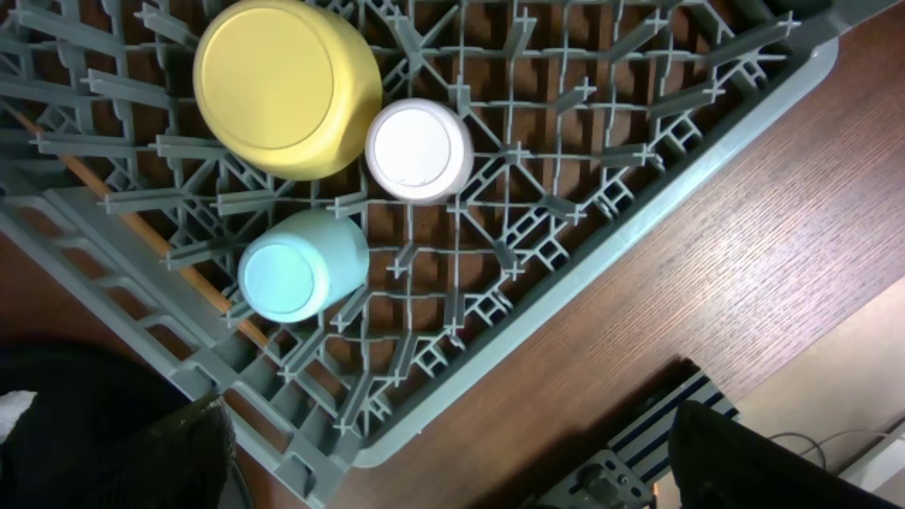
- What depth does the camera see the light-blue cup at? In centimeters, please. A rough figure will do. Format: JSON
- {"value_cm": 28}
- Confirm or deny: the light-blue cup is wider than 4 centimeters. Format: JSON
- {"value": true}
